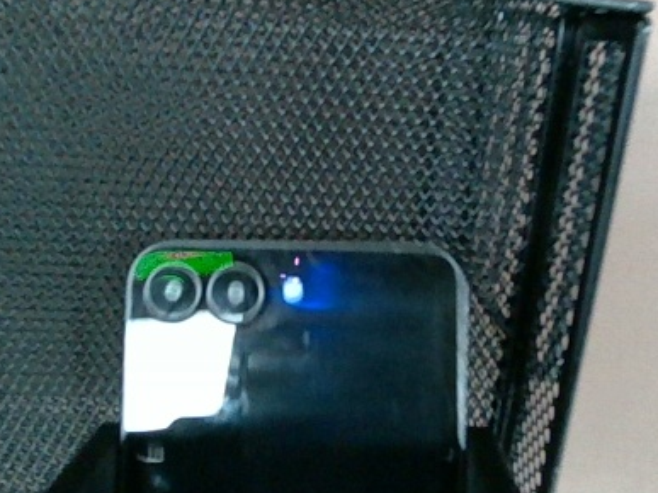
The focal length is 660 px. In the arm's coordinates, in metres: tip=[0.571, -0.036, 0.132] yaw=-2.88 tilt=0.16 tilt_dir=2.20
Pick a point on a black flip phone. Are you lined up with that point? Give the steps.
Black flip phone: pixel (293, 403)
Spot straight below the gripper: (301, 451)
Offset right in the image ≈ -0.001 m
Offset up in the image ≈ 0.022 m
Image right, in the arm's axes = (cos(yaw), sin(yaw)) = (cos(-2.88), sin(-2.88)) = (-0.966, -0.259)
Image up, in the arm's axes = (-sin(yaw), cos(yaw)) = (0.259, -0.966)
Move = offset right * image right + offset up * image up = -0.001 * (-0.966, -0.259) + 0.022 * (0.259, -0.966) = (0.007, -0.021) m
Goal = tip + move = (0.571, -0.036) + (0.007, -0.021) = (0.578, -0.057) m
Length of the move = sqrt(0.007^2 + (-0.021)^2) = 0.022 m
Lined up (within 0.02 m)? 0.022 >= 0.02, so no
